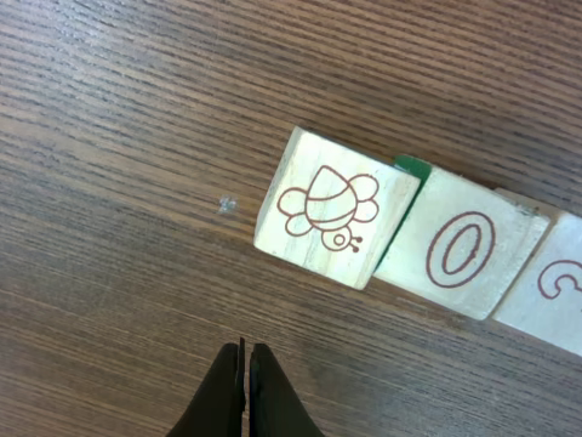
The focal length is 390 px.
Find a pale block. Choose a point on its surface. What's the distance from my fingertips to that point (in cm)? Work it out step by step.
Where the fingertips would meet: pixel (245, 362), depth ~ 9.5 cm
Pale block: pixel (340, 196), depth ~ 9.0 cm
Ahead = object depth - fingertip depth = 9.0 - 9.5 = -0.5 cm
Right of the fingertips ~ 2.2 cm
Down from the fingertips ~ -4.0 cm
Distance = sqrt(ahead**2 + right**2 + down**2) = sqrt((-0.5)**2 + 2.2**2 + (-4.0)**2) = 4.6 cm
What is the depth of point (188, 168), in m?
0.122
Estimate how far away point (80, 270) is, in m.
0.135
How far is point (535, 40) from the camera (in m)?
0.105
